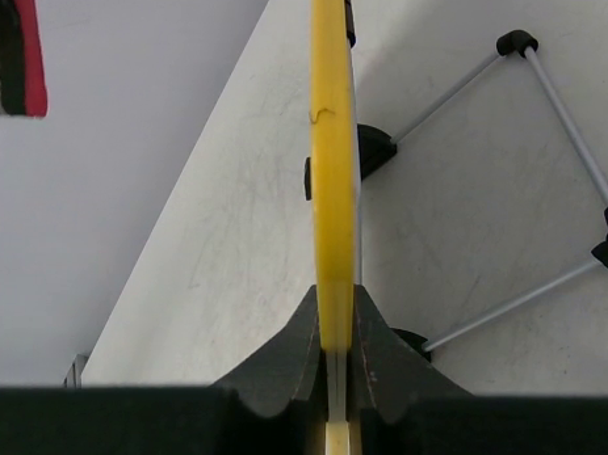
Operator: If I'm looking through this camera, how far away is point (155, 358) in inches? Number only.
Robot: 21.8
Operator: For point (374, 249) and point (537, 227), how much farther from the camera is the first in inches? Number only.
Robot: 3.7
Operator: distance from camera to point (134, 206) in inches? Number only.
Robot: 31.3
Operator: Tell which is farther away: point (469, 83) or point (7, 258).
Robot: point (7, 258)
Operator: How far does the camera sit from point (532, 416) in inches? Number only.
Robot: 1.2
